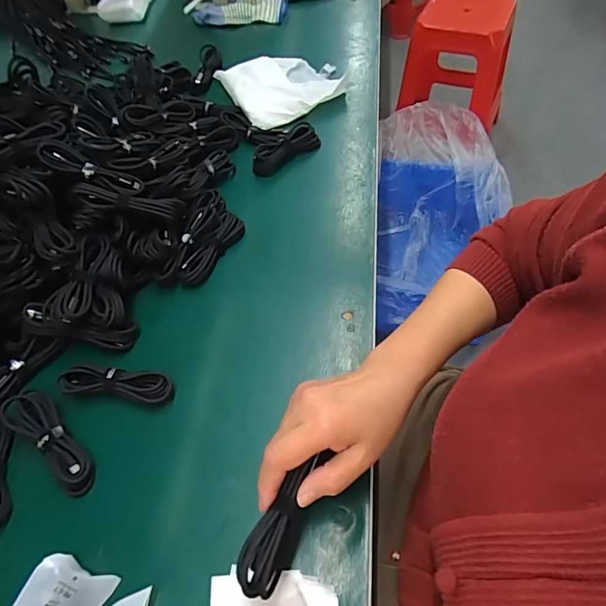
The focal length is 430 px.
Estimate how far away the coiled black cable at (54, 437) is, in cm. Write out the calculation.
Opposite edges: (9, 398), (90, 490)
Physical size ≈ 11.2 cm
Size in pixels = √((90 - 9)² + (490 - 398)²) = 123 px
Distance = focal length · physical size / size in pixels = 430 · 11.2 / 123 = 39.2 cm
